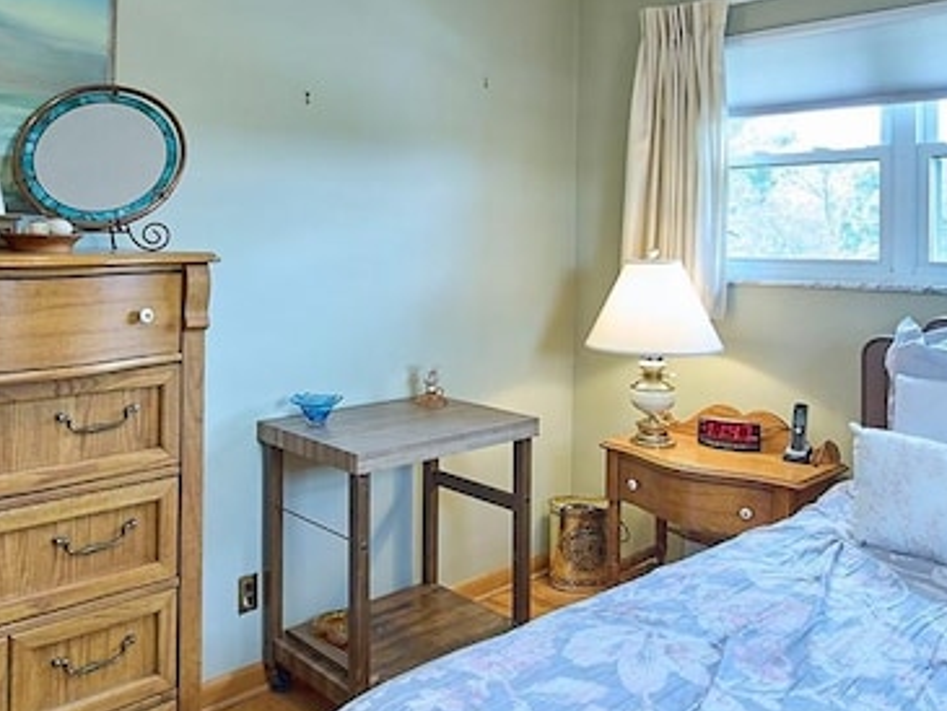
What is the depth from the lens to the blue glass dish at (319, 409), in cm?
277.8
